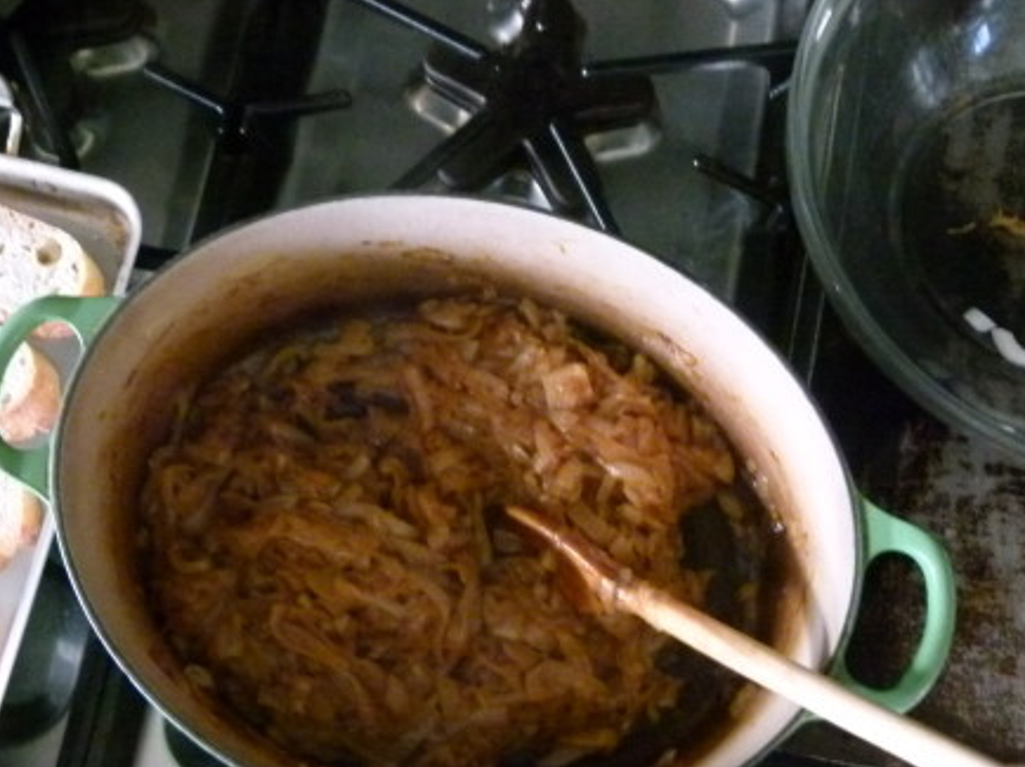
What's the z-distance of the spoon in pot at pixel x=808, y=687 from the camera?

approximately 768 millimetres

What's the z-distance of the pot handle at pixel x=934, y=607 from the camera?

approximately 782 millimetres

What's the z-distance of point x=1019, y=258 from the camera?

approximately 985 millimetres

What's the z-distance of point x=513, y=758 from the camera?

approximately 884 millimetres

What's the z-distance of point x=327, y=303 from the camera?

approximately 960 millimetres

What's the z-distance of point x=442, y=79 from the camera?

approximately 1005 millimetres

